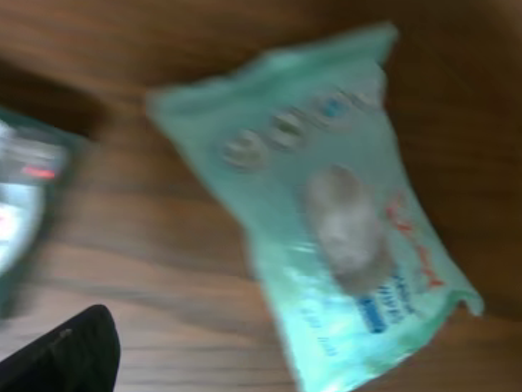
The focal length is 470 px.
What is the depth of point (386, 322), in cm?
15.8
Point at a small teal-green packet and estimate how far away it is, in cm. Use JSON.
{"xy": [279, 129], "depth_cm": 14.8}
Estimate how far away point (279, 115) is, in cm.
14.9
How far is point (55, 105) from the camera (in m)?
0.158
